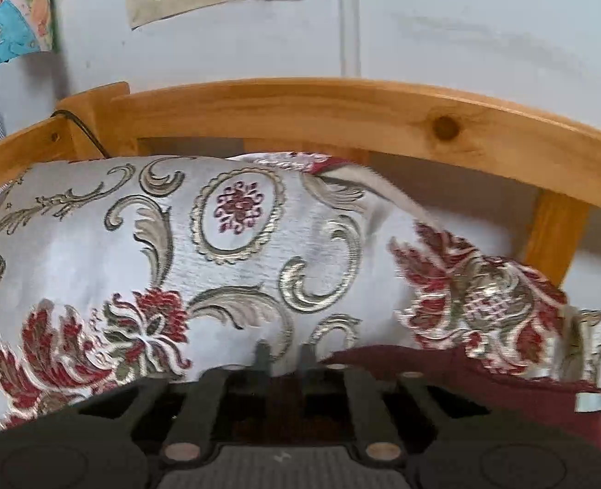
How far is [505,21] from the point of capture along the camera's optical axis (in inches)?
8.12

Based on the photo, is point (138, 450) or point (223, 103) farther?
point (223, 103)

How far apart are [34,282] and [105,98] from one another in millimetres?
280

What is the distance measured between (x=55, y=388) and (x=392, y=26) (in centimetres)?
38.2

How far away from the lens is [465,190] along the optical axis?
248mm

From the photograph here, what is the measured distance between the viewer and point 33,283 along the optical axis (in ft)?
0.583

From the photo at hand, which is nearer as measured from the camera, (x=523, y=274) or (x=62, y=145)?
(x=523, y=274)

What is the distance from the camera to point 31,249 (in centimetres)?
18.8

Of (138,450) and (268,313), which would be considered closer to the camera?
(138,450)

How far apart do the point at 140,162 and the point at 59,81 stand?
0.478 meters

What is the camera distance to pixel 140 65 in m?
0.385

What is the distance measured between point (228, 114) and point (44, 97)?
55.5 centimetres

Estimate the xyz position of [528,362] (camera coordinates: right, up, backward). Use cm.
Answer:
(14.7, -7.2, -17.4)

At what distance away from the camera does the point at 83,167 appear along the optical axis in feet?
0.777

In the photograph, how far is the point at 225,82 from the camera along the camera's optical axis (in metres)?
0.283

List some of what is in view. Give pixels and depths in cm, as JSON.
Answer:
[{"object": "plain pale painted wall", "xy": [464, 19], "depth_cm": 22.4}]

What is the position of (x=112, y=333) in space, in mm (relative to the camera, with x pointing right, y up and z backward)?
(-118, -55, -187)

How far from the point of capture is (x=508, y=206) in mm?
234
